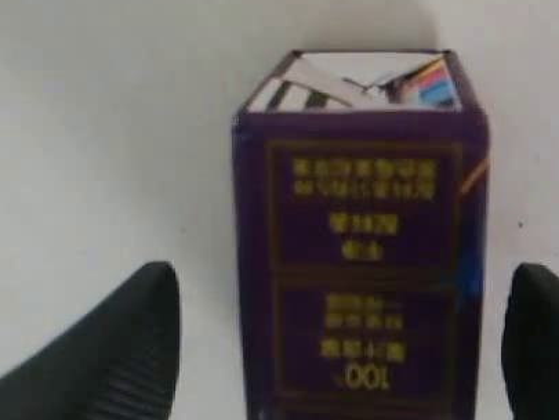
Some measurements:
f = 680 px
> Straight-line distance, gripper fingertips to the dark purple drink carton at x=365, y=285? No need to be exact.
About 0.03 m from the dark purple drink carton.
